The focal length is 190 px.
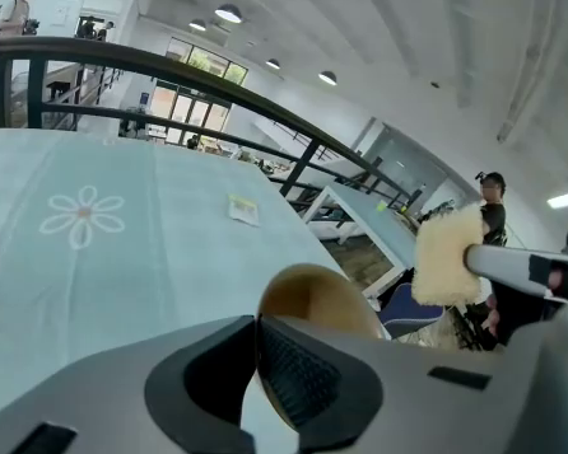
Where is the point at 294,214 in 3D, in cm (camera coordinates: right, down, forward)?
(3.7, -4.3, 64.2)

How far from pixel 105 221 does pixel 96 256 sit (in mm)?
73

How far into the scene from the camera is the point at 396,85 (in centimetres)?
399.1

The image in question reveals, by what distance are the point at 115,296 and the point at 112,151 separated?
0.406m

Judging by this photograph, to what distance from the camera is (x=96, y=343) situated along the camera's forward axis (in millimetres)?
133

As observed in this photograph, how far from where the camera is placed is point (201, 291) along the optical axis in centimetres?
26.8

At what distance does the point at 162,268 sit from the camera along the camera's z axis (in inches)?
9.98

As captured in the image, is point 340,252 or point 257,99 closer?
point 257,99

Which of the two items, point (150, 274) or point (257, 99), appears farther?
point (257, 99)

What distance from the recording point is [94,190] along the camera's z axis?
261 mm

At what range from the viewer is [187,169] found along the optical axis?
489 mm

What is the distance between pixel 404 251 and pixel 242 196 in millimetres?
1154

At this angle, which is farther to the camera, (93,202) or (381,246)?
(381,246)

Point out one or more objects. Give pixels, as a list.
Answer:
- sponge [447, 257]

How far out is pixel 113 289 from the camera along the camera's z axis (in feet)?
0.617

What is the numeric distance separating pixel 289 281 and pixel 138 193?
0.375 meters

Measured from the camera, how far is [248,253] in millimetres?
388

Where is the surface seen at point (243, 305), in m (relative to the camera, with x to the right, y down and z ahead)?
(-0.063, 0.129, 0.293)
